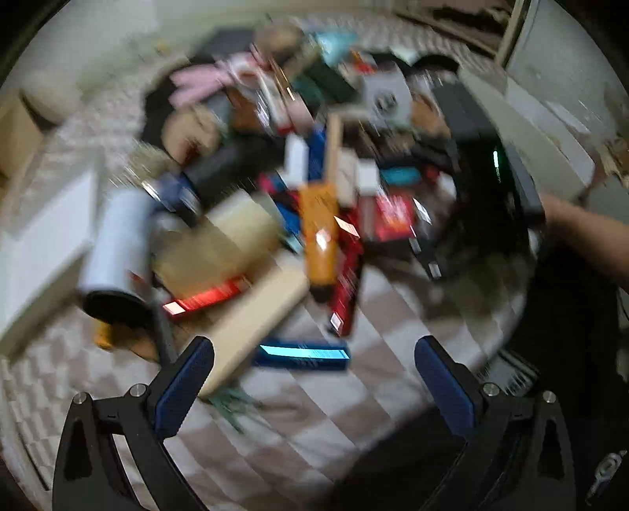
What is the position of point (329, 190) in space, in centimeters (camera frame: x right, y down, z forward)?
(1.6, -7.5, 21.9)

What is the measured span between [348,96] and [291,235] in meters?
0.188

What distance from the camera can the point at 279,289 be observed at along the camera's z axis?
7.29 inches

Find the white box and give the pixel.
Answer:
(43,243)

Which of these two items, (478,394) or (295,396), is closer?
(478,394)

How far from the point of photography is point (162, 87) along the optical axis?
0.236 metres

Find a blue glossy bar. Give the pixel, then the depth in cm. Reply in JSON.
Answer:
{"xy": [300, 356], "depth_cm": 17.0}

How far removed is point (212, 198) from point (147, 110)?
0.268m

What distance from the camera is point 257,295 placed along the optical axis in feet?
0.598

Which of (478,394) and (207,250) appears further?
(207,250)

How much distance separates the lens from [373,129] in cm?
23.8

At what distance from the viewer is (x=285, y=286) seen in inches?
7.36

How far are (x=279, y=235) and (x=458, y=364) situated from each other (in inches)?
7.17

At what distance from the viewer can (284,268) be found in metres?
0.197

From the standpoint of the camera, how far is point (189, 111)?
208 mm

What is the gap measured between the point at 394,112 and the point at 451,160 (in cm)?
13.0

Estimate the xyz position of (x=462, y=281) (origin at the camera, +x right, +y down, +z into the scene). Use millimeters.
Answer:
(146, 11, 202)

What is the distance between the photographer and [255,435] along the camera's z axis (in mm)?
141

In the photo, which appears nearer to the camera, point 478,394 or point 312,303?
point 478,394
